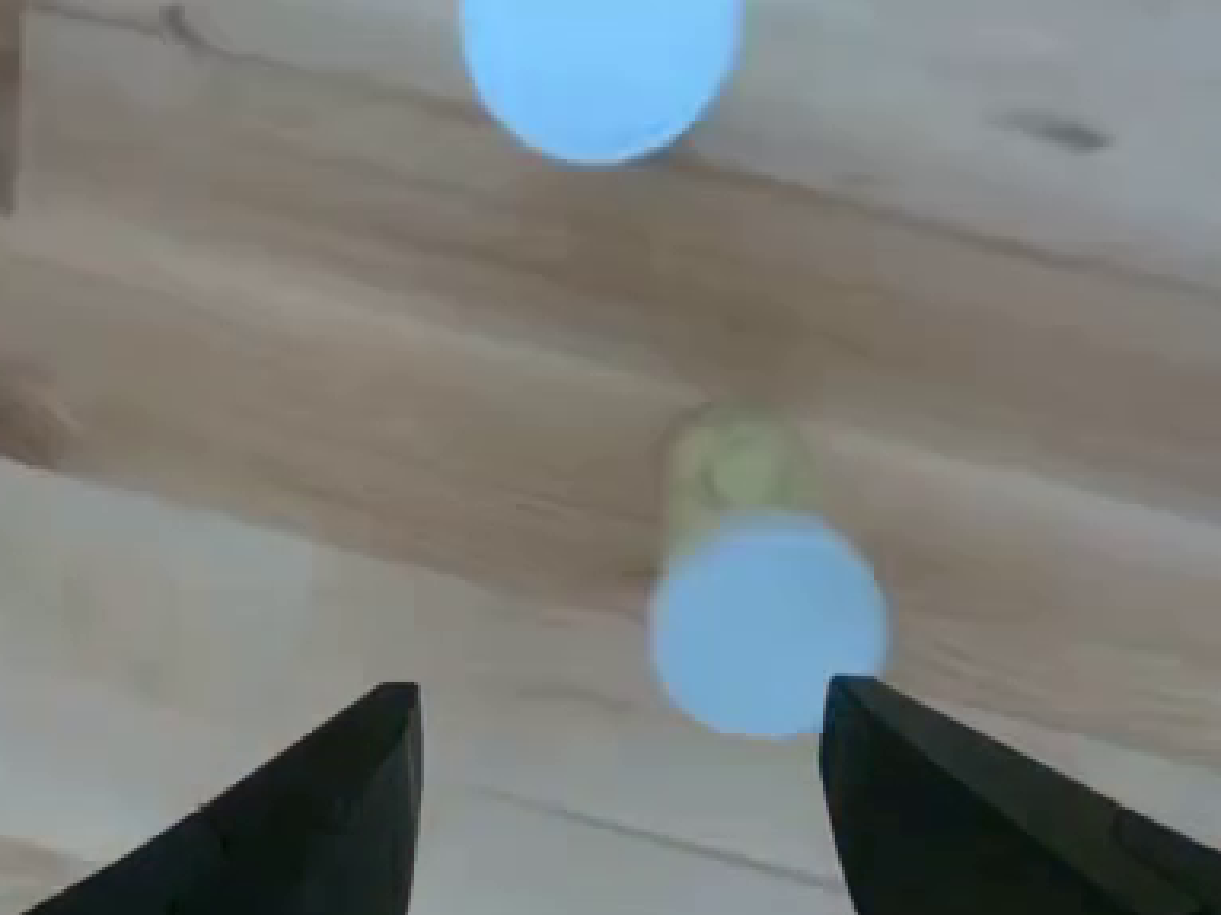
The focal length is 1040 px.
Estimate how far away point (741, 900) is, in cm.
20.4
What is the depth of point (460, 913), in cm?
21.3
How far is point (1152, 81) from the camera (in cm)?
14.3
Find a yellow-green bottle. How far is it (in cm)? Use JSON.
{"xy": [766, 626], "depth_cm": 11.4}
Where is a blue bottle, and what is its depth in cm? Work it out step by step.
Pixel: (597, 39)
Endpoints: (467, 66), (734, 66)
Apparent size = 734 - 467 = 267 px
Real size ≈ 2.4 cm
Depth = focal length * real size / apparent size = 1040 * 2.4 / 267 = 9.3 cm
